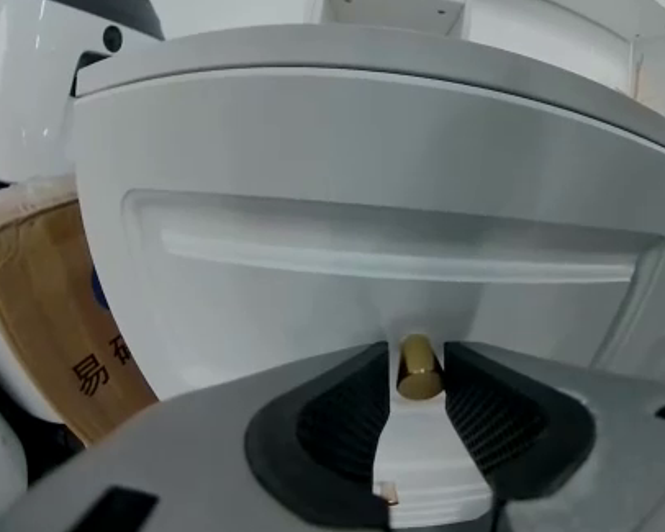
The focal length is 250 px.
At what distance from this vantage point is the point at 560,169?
0.075 m

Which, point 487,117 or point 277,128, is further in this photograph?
point 277,128

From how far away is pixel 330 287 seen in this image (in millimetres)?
125

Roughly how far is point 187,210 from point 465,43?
0.526 ft

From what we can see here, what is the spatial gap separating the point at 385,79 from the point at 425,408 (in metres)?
0.191

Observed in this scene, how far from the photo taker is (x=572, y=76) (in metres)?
0.057

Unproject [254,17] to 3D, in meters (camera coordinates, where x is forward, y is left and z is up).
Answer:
(0.522, 0.283, 0.682)

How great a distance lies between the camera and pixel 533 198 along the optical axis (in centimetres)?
8.4

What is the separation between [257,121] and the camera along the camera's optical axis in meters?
0.102

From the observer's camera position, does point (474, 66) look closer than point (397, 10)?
Yes

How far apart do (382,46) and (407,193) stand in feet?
0.216

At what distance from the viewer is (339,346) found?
0.444 feet

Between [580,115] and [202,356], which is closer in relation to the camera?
[580,115]

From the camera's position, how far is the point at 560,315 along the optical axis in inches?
4.10

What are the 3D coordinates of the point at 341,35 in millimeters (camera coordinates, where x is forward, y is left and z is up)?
(80, 3, 96)

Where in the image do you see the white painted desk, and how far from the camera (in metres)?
(425, 81), 0.079 metres

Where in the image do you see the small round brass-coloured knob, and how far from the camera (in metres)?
(420, 369), 0.107 metres

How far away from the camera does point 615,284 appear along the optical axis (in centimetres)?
8.8

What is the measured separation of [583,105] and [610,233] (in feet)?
0.244
